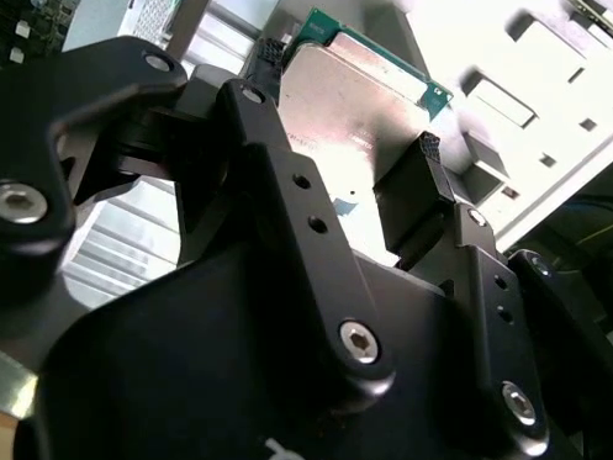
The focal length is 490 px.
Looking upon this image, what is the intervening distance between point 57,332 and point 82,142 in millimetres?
38

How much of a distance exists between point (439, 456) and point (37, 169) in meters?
0.071

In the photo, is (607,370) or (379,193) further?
(379,193)

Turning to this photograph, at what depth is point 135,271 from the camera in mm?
497

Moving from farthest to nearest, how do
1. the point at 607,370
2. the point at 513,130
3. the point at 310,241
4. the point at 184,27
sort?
the point at 513,130 → the point at 184,27 → the point at 607,370 → the point at 310,241

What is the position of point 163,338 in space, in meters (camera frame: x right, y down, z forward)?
(-0.019, 0.014, 0.064)

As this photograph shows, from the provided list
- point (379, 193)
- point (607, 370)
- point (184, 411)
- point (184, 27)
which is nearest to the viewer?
point (184, 411)

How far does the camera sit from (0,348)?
60 mm

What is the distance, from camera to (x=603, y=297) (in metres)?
1.551

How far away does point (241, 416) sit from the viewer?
62 millimetres

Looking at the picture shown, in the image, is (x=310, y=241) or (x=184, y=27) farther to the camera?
(x=184, y=27)

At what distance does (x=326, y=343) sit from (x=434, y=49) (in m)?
0.321

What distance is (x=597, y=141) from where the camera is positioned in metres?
0.393

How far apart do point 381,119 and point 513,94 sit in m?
0.261

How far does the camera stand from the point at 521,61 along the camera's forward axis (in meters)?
0.345

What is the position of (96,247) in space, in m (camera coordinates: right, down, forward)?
(-0.204, 0.017, 0.475)

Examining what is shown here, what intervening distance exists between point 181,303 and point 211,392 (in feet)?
0.045

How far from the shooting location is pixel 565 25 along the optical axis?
0.331 m

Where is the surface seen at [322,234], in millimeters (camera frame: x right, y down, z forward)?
(3, 1, 83)

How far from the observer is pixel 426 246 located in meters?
0.133

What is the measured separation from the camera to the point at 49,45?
1.071 feet

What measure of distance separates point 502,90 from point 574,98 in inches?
2.53

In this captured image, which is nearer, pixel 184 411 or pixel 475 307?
pixel 184 411
